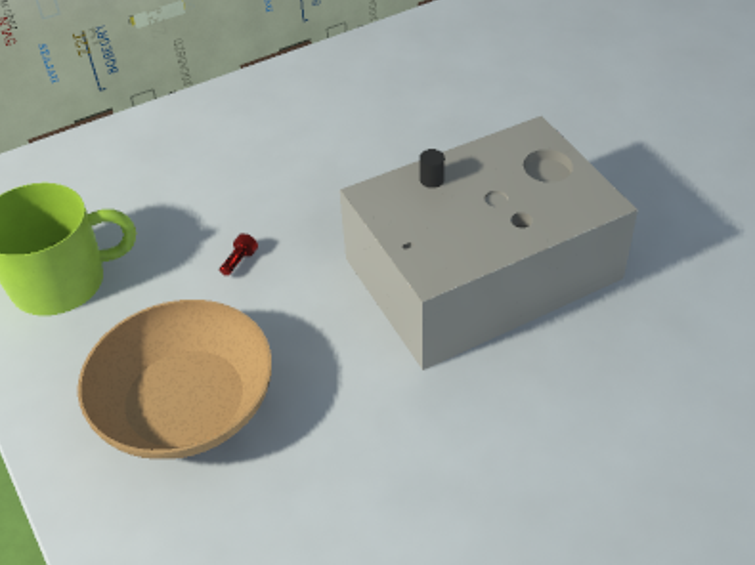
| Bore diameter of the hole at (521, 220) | 1.6 centimeters |
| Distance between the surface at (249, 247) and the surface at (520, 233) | 22.7 centimeters |
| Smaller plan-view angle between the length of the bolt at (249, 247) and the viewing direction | 29 deg |
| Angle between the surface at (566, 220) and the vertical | 90 deg |
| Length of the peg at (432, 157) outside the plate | 2.3 centimeters |
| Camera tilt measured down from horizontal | 48 deg |
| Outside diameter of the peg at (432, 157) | 1.9 centimeters |
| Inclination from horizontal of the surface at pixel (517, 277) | 90 deg |
